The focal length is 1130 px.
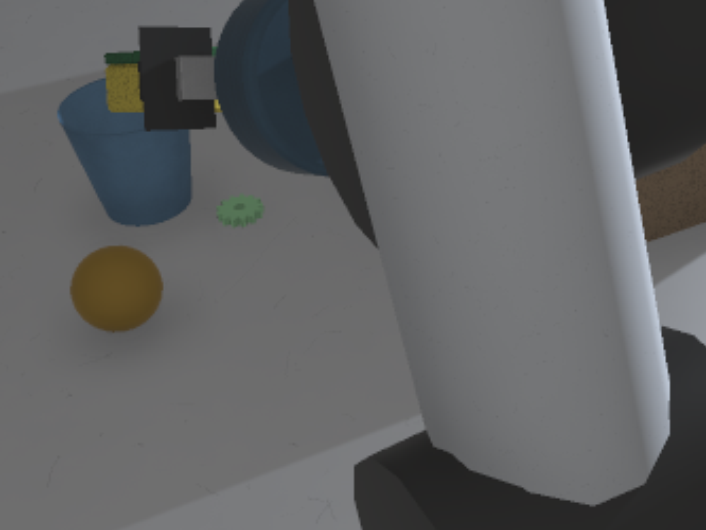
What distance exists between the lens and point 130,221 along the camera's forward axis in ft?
2.876

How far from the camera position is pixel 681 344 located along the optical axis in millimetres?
360

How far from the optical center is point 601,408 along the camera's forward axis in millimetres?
314

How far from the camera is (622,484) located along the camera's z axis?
32.4cm

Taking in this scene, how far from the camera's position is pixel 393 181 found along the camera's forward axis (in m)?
0.303

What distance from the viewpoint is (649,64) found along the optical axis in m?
0.339
